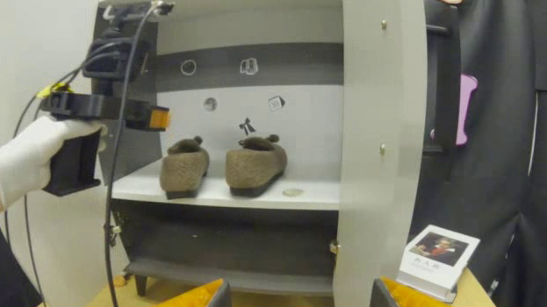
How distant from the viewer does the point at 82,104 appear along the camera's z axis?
24.7 cm

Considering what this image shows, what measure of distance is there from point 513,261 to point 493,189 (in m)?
0.40

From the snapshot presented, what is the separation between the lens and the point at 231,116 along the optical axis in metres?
0.72

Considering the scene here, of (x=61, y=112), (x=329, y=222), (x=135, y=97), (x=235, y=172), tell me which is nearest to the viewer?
(x=61, y=112)

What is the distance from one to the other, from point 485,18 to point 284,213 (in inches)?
43.27

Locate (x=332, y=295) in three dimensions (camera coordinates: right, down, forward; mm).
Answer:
(105, 296, 450)

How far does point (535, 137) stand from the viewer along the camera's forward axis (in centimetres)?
70.4

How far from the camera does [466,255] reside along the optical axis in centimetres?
52.0

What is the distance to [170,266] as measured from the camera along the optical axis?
0.54 meters

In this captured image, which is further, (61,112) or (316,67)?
(316,67)

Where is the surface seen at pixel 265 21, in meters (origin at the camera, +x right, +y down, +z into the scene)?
(-0.027, -0.385, 0.649)

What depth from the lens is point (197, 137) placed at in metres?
0.74

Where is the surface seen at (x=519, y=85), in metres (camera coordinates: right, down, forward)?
(0.890, -0.317, 0.707)

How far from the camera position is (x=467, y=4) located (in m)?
0.73

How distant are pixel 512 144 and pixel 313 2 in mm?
869

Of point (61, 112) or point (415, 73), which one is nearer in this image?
point (415, 73)

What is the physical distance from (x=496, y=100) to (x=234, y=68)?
888 mm

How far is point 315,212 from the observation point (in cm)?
72.6

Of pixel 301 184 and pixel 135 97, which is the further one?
pixel 135 97

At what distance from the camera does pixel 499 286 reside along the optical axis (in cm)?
81.1

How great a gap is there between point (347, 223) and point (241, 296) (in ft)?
1.37

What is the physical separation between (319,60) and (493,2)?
2.833ft

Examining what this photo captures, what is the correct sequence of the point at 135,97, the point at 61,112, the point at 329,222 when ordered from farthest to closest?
the point at 329,222 → the point at 135,97 → the point at 61,112
